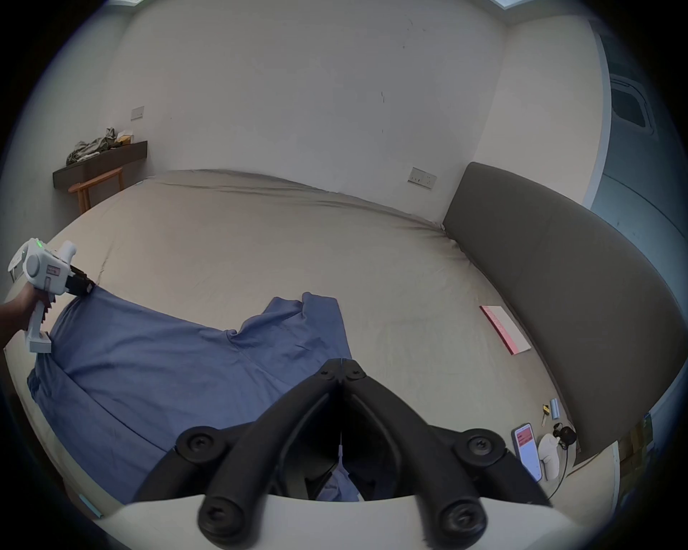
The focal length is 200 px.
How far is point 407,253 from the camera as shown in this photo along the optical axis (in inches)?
29.68

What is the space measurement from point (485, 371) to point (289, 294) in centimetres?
49.6

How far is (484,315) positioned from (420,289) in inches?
10.01

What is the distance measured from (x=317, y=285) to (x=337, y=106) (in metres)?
1.039

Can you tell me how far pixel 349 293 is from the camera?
0.482 m

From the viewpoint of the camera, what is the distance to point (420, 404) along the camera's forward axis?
29.3 centimetres

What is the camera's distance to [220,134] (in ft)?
2.971

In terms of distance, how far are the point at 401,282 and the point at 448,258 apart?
0.409m

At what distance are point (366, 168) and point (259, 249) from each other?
887mm

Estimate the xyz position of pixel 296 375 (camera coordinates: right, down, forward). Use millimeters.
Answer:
(-74, 158, 290)

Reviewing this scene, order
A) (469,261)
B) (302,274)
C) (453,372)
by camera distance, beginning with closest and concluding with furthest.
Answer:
(453,372)
(302,274)
(469,261)

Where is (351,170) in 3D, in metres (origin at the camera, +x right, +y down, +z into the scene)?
(0.043, -0.623, 1.106)

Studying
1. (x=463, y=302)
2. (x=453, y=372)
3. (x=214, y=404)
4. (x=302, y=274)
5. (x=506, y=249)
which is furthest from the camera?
(x=506, y=249)

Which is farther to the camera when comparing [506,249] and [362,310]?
[506,249]

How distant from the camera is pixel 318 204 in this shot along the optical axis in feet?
3.022

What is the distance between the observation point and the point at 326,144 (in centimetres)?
100.8

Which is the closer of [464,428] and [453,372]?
[464,428]

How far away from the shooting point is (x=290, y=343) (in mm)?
333

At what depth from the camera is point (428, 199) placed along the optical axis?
120.6 centimetres

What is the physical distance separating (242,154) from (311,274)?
41.15 inches

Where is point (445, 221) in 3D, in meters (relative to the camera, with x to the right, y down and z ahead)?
(0.675, -0.362, 1.222)

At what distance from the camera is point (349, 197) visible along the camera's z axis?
1159 millimetres

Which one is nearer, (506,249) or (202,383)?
(202,383)
